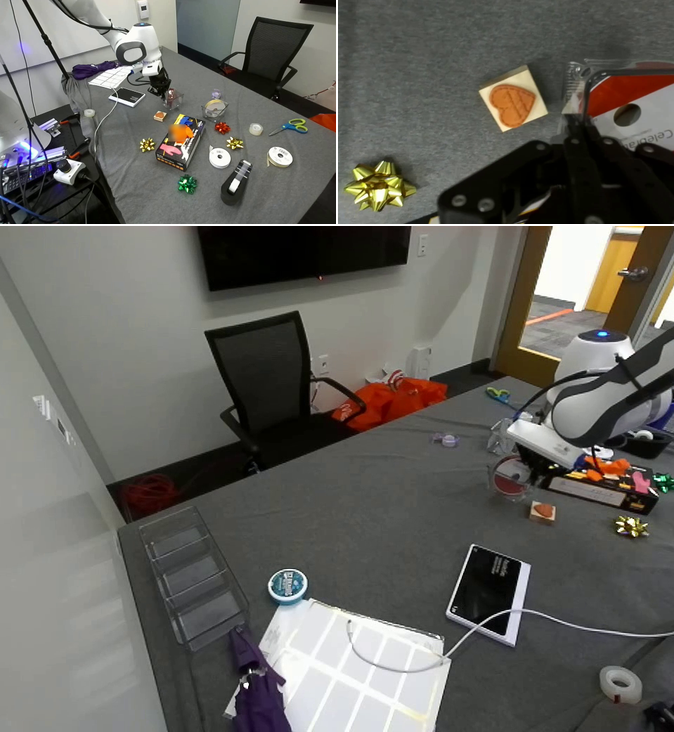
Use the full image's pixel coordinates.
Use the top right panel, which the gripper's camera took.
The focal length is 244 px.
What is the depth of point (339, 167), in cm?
27.8
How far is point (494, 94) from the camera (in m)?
0.227
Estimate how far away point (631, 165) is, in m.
0.100
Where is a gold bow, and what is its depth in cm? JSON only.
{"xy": [380, 187], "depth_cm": 26.8}
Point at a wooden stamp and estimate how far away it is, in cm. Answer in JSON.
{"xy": [514, 98], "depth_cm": 23.0}
